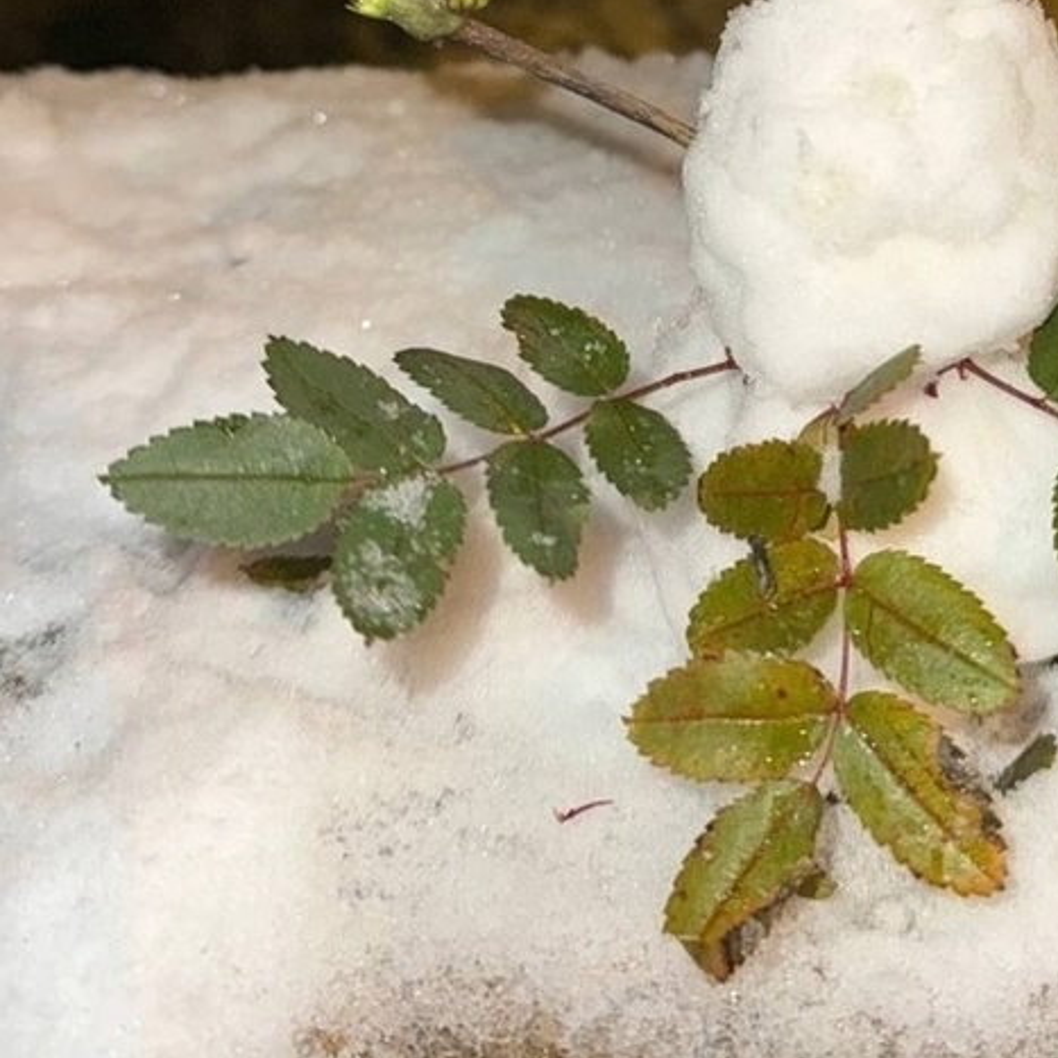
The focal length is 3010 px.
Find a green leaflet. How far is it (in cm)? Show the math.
Position in the image: (234, 479)
Edges: (105, 483), (352, 476)
Span in the image = √((352 − 105)² + (483 − 476)²) = 247 px
Real span ≈ 2.9 cm
Depth = focal length × real span / span in the image = 3010 × 2.9 / 247 = 35.3 cm
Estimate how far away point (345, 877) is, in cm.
37.0
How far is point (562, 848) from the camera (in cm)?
37.2
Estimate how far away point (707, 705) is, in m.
0.350
